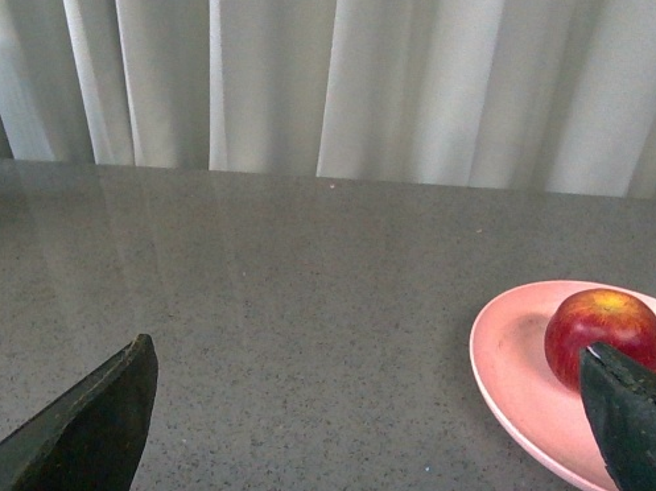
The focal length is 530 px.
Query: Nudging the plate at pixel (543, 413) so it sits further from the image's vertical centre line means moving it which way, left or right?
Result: Right
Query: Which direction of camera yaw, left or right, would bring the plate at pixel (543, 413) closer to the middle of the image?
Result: Right
